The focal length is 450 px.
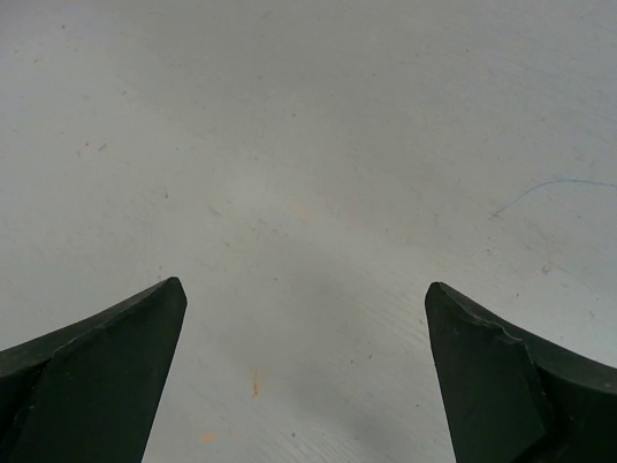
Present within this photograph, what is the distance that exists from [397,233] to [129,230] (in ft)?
0.567

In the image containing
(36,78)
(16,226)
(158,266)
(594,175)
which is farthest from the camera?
(36,78)

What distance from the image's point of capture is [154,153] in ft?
1.028

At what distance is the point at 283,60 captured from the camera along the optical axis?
12.47 inches

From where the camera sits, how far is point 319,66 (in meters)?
0.309

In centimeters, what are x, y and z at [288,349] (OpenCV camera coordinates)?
(-1.1, 6.6, 25.3)

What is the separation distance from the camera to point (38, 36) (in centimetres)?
37.3

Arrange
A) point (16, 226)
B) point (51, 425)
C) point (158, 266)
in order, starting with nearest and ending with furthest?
point (51, 425)
point (158, 266)
point (16, 226)

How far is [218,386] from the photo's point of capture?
0.254 m

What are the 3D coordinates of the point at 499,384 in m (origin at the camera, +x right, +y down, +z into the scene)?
(0.039, 0.031, 0.089)

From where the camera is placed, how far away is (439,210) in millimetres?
261

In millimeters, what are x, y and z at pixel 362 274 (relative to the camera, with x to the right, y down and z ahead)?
(31, 25, 258)

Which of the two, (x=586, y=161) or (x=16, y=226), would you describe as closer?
(x=586, y=161)

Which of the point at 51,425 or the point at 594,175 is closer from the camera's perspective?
the point at 51,425

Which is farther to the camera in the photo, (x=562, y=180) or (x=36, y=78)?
(x=36, y=78)

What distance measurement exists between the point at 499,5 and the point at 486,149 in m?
0.107

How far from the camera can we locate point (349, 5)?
32.1 centimetres

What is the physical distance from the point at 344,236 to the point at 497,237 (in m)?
0.087

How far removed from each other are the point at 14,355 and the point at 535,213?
24.8 cm

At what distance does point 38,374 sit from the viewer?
0.249ft

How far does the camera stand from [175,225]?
0.960ft

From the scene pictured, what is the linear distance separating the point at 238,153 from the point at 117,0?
0.185m

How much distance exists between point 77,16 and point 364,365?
0.353 m
